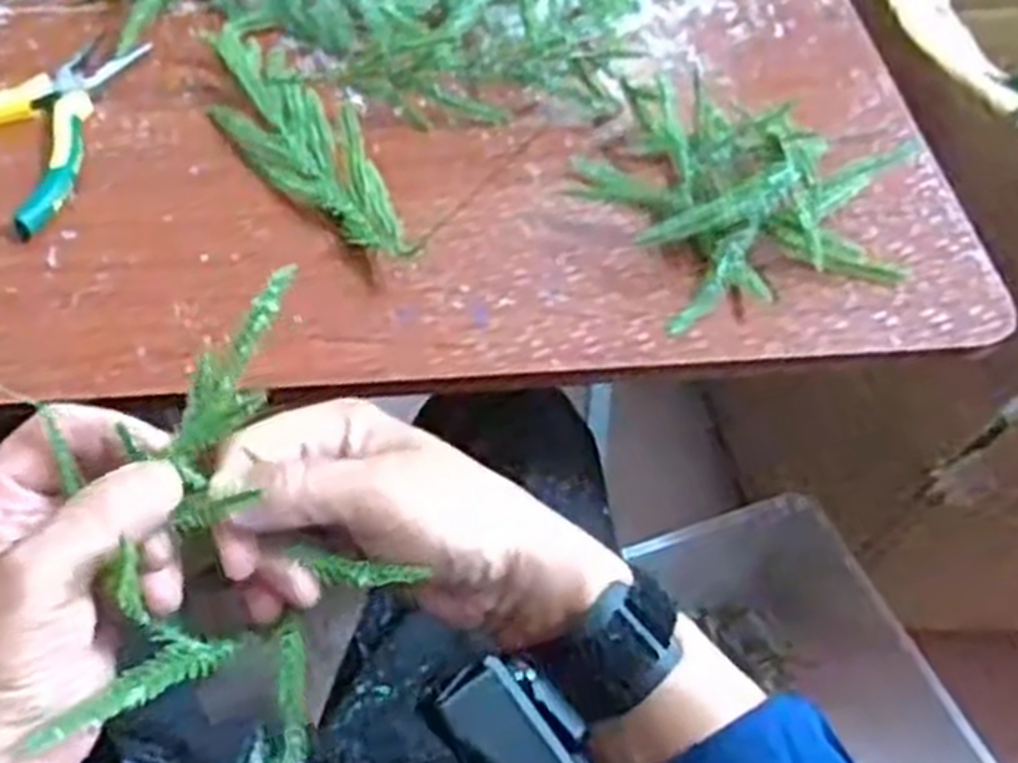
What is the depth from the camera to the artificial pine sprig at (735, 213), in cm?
58.8
